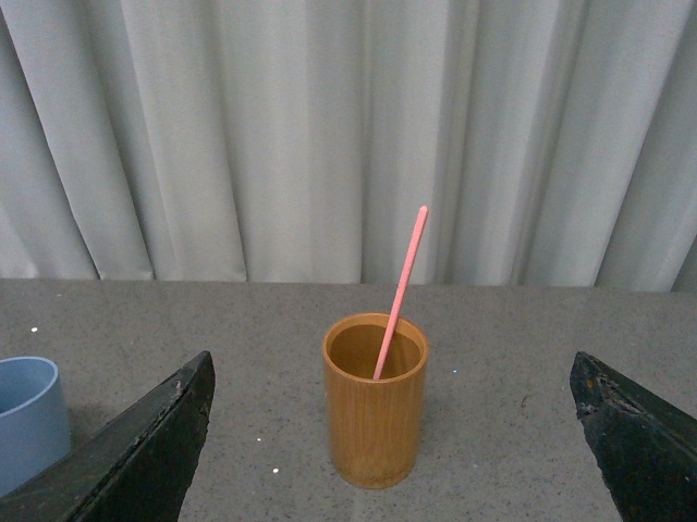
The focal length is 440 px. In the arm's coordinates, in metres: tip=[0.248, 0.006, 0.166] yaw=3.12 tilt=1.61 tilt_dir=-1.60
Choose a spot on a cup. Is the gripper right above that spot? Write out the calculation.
Cup: at (374, 415)
Spot straight below the gripper: below the picture
Gap right in the picture: about 0.005 m
Gap up in the picture: about 0.154 m
Picture right, in the arm's axes = (cos(yaw), sin(yaw)) = (cos(3.12), sin(3.12)) = (-1.000, 0.022)
Picture up, in the arm's axes = (-sin(yaw), cos(yaw)) = (-0.022, -1.000)
Move = gap right * picture right + gap up * picture up = 0.005 * (-1.000, 0.022) + 0.154 * (-0.022, -1.000) = (-0.008, -0.154) m
Target = tip + move = (0.248, 0.006) + (-0.008, -0.154) = (0.240, -0.148) m
Distance to move = sqrt((-0.008)^2 + (-0.154)^2) = 0.154 m
Lined up (within 0.02 m)? 0.154 >= 0.02, so no
